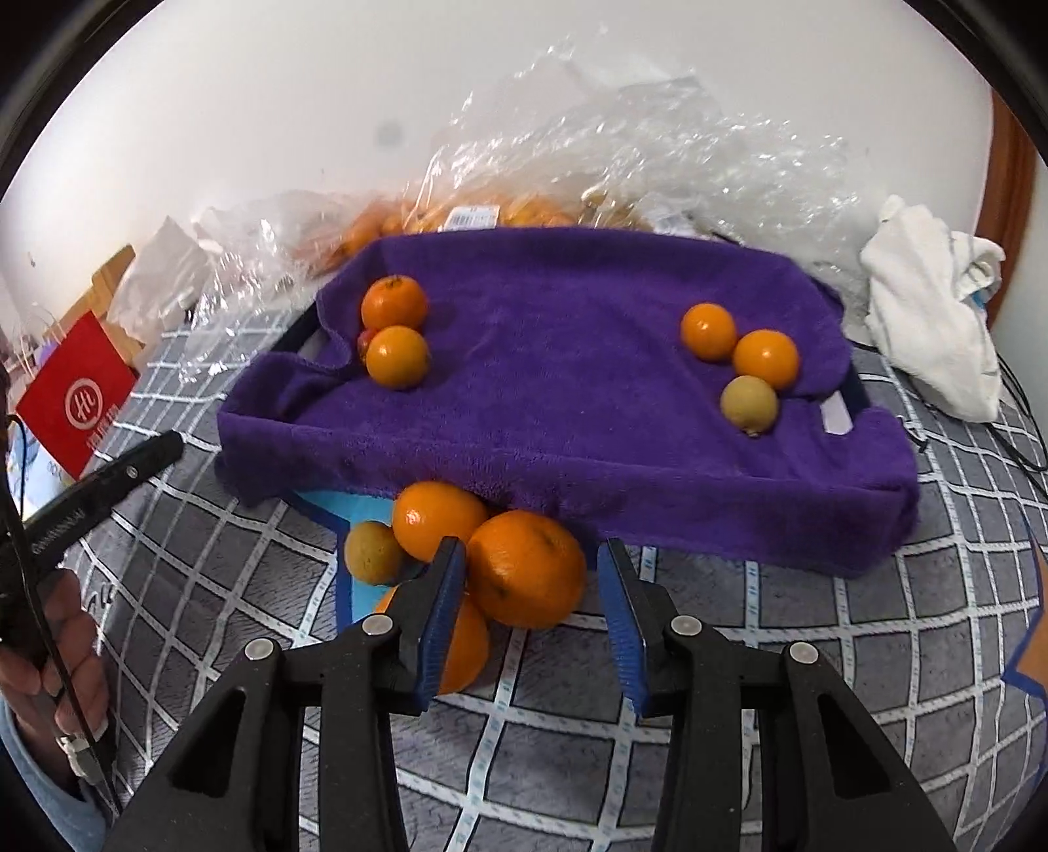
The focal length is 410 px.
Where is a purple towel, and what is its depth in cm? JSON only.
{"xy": [557, 367], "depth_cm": 21.3}
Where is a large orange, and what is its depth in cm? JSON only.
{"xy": [526, 569], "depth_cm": 11.7}
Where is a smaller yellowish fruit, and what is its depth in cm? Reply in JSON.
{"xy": [372, 552], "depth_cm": 13.9}
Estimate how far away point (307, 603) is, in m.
0.142
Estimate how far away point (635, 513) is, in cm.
13.7
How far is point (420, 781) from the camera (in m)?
0.096
